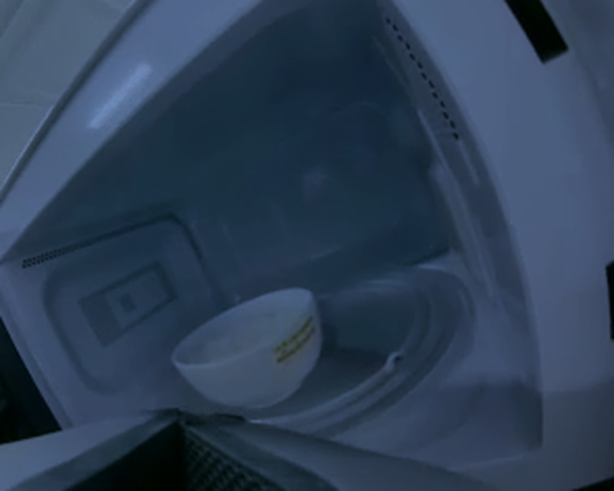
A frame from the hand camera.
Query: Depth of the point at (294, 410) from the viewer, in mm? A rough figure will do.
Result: 172
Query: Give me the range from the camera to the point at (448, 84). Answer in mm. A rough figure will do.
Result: 85
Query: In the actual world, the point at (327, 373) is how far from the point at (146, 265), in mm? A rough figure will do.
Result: 257
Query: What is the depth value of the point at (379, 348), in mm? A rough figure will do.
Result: 210
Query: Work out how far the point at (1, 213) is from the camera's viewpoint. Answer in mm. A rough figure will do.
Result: 141
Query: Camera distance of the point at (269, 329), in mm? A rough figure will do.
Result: 214
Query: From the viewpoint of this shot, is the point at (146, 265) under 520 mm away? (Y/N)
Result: Y.
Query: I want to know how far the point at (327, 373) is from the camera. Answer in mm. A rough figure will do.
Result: 203
